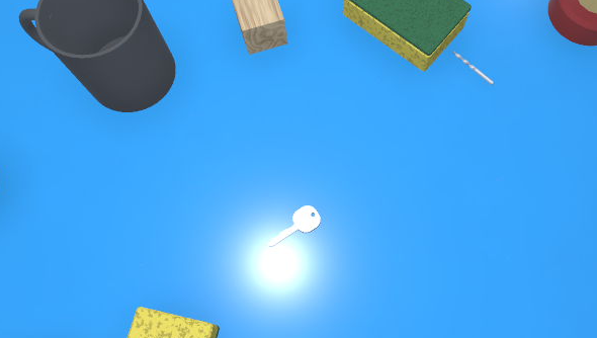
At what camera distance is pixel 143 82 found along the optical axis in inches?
20.91

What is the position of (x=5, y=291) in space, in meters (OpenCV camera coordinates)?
(-0.268, 0.113, 0.514)

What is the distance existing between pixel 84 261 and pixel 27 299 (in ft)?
0.191

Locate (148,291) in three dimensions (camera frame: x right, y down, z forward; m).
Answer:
(-0.137, 0.114, 0.505)

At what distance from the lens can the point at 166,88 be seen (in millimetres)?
568

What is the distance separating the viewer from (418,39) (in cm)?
53.5

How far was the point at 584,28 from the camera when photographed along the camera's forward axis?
1.764 ft

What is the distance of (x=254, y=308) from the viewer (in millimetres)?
494

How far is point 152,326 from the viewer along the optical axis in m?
0.465

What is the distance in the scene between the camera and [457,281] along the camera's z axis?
1.603ft

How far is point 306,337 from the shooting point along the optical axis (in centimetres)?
48.1

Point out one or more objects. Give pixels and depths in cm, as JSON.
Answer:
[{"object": "sponge", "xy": [405, 9], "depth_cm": 54.8}, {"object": "mug", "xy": [97, 25], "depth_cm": 56.6}, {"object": "key", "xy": [300, 224], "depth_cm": 51.4}, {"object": "block", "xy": [260, 19], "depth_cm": 54.7}]
